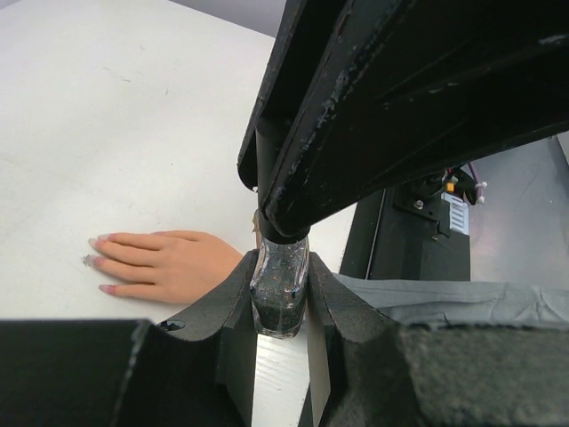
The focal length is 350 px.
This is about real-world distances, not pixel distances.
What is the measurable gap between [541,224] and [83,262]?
646 millimetres

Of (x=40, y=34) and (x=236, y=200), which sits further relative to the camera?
(x=40, y=34)

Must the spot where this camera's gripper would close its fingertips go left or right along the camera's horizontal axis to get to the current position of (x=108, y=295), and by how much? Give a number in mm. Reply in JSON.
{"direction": "left", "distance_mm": 182}

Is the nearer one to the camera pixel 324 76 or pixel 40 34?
pixel 324 76

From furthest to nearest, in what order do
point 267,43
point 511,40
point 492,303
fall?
point 267,43 → point 492,303 → point 511,40

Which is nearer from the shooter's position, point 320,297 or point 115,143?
point 320,297

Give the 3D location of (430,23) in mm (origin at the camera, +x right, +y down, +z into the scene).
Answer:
(26, -35, 62)

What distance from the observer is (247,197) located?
1.534 ft

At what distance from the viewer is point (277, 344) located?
362 mm

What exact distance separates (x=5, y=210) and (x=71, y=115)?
175mm

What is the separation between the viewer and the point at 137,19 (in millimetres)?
676

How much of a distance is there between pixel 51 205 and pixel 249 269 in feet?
1.276

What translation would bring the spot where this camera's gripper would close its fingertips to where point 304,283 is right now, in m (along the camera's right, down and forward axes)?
(0.008, 0.005, -0.031)

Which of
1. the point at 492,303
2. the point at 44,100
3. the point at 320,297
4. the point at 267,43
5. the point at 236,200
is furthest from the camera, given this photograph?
the point at 267,43

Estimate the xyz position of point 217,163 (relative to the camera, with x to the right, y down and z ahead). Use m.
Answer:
(-0.097, -0.079, 0.493)

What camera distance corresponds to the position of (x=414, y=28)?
0.199 ft

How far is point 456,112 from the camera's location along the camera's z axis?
8.1cm

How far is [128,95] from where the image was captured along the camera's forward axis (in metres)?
0.543

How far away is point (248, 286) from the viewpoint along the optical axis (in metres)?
0.107

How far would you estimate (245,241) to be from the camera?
427 mm

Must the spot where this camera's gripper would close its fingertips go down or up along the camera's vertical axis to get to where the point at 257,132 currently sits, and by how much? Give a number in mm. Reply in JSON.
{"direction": "up", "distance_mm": 39}

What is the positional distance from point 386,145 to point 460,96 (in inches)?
0.77

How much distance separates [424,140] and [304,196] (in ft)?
0.105

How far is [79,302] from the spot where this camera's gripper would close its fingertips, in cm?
29.5

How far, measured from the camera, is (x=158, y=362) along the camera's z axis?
4.1 cm

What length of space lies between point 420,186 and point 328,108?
0.496m

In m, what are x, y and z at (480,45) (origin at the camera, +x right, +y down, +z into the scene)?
(0.039, -0.034, 0.069)
